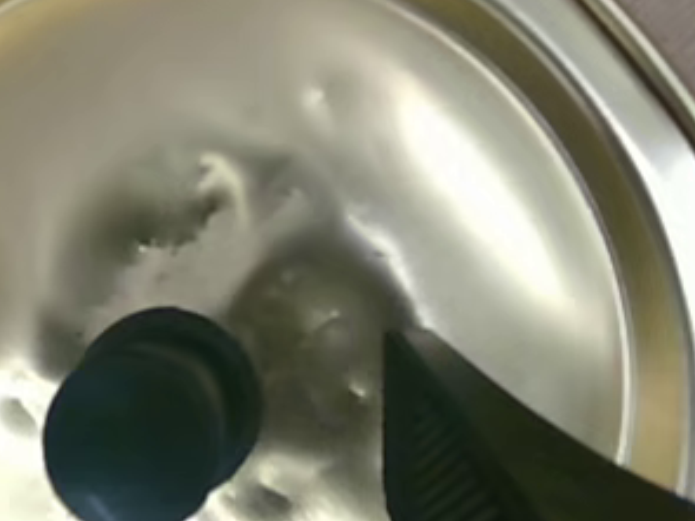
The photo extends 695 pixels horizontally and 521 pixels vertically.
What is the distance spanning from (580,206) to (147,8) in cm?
7.2

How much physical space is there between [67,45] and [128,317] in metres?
0.043

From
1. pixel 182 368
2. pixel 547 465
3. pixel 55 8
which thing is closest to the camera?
pixel 547 465

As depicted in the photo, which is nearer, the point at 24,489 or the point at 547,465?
the point at 547,465

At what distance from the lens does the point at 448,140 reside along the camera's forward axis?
138 millimetres

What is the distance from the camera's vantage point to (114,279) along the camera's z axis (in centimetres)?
14.2

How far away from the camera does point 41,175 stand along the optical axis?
14.0 centimetres

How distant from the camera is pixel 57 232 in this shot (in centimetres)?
14.1

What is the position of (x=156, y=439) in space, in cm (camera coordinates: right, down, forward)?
(-2.2, 2.1, 10.8)

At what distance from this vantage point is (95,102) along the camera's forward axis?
0.138m

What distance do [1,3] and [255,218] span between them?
5.2 cm

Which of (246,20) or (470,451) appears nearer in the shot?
(470,451)

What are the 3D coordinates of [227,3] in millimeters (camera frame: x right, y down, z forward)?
(-18, -39, 135)

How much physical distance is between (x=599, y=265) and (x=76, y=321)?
80mm

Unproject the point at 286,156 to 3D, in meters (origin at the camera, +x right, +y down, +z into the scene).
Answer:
(-0.010, -0.016, 0.139)

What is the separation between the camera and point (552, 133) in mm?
137

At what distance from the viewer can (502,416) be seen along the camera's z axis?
0.314ft

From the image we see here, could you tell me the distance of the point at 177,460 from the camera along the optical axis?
0.109 meters

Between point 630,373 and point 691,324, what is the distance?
1.2 cm

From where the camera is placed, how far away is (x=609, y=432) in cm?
14.7

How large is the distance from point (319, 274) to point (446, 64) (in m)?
0.037

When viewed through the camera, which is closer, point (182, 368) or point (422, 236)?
point (182, 368)

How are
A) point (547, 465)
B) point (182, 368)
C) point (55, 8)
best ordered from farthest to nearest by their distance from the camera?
point (55, 8) > point (182, 368) > point (547, 465)
